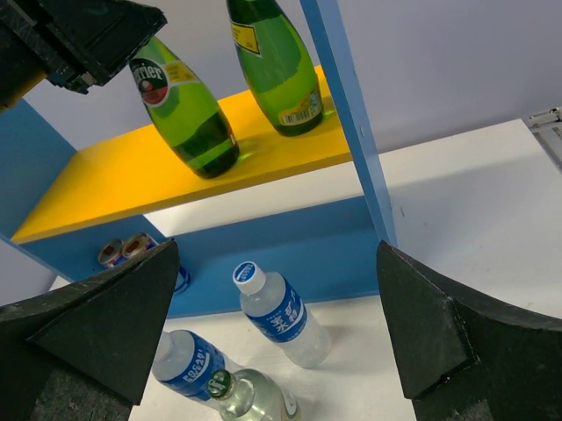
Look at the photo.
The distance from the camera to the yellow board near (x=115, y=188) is 457 millimeters.
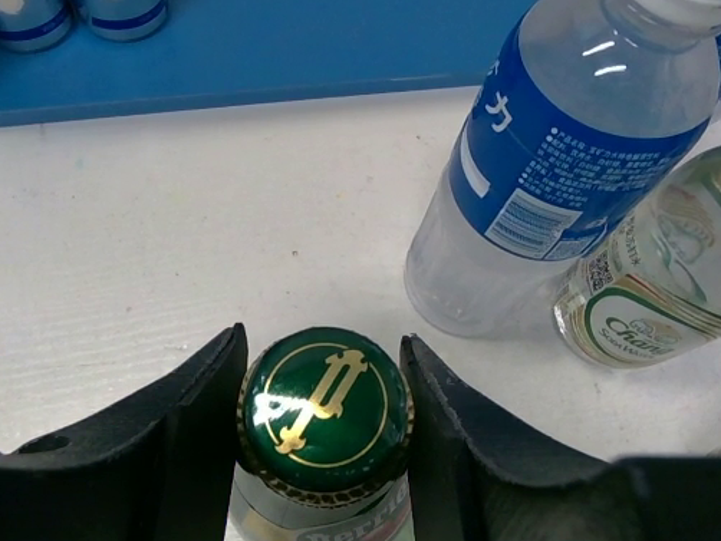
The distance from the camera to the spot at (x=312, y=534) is 131 millimeters.
